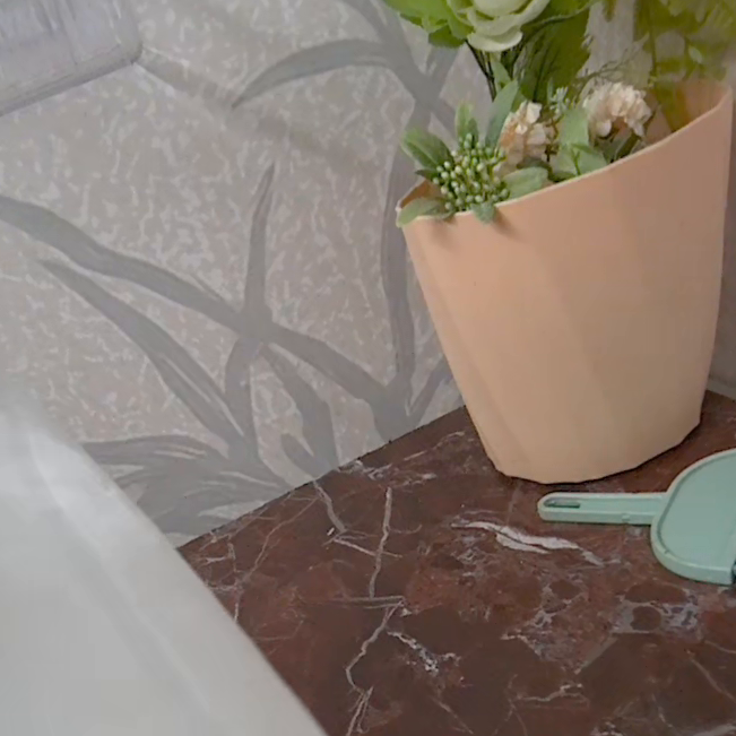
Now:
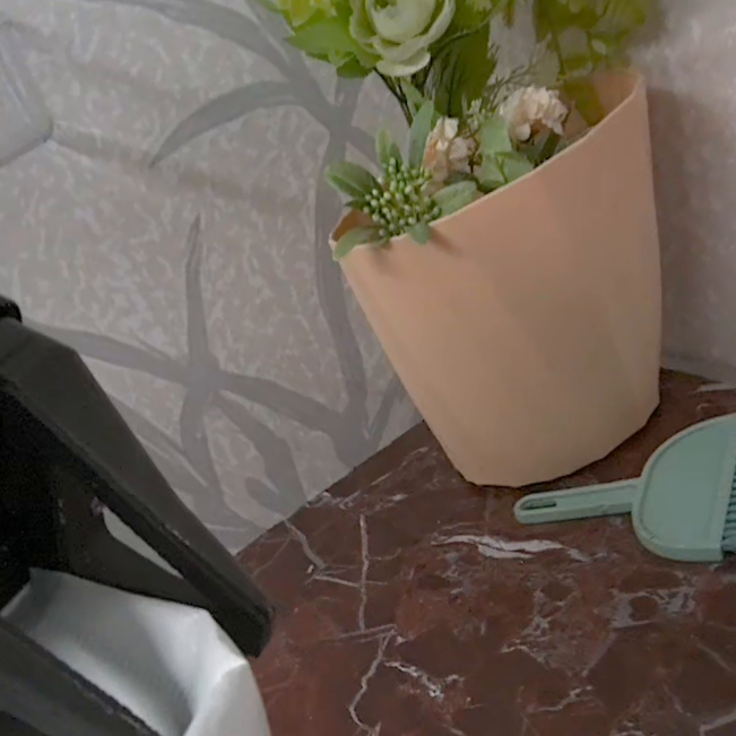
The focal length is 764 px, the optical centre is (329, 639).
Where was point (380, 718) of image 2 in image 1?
[373, 683]
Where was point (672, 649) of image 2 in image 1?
[666, 661]
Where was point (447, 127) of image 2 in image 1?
[529, 111]
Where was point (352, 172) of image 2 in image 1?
[428, 142]
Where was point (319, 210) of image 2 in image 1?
[393, 178]
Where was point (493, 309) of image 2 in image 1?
[546, 300]
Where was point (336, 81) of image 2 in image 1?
[428, 49]
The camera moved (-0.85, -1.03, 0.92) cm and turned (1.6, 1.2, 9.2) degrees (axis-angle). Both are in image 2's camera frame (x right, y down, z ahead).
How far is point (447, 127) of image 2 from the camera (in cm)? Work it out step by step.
Match in image 1: (529, 111)
Lens distortion: small, but non-square pixels can throw off triangulation
Depth by eye ≈ 45.3 cm
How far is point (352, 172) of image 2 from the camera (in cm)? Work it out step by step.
Match in image 1: (428, 142)
Lens distortion: small, but non-square pixels can throw off triangulation
Depth by eye ≈ 43.8 cm
